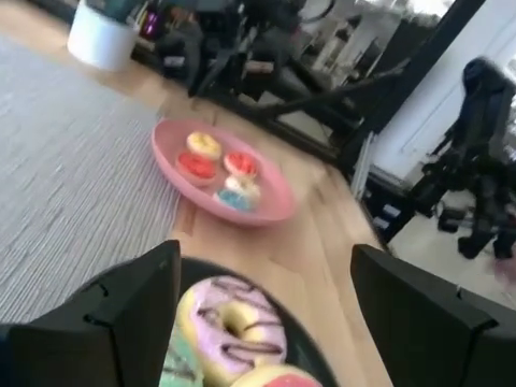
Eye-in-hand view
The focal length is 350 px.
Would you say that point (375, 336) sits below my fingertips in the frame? Yes.
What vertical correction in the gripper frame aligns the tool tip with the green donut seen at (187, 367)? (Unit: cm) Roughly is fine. The gripper's vertical error to the green donut seen at (187, 367), expressed in its own frame, is 7 centimetres down.
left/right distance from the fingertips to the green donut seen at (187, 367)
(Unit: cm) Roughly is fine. For the fingers to line up with the green donut seen at (187, 367), the hand should shift 3 centimetres to the left.
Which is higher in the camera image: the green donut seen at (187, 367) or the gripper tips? In the camera image, the gripper tips appear higher than the green donut seen at (187, 367).
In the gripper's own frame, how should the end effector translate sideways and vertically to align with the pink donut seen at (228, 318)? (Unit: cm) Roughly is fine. Aligning the claw with the pink donut seen at (228, 318) in gripper coordinates takes 2 centimetres to the left and 8 centimetres down.
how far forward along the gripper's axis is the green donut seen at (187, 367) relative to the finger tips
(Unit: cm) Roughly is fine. The approach-axis offset between the TCP and the green donut seen at (187, 367) is 3 centimetres.
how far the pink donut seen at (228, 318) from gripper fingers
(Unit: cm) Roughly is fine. From the fingertips, the distance to the pink donut seen at (228, 318) comes to 11 centimetres.
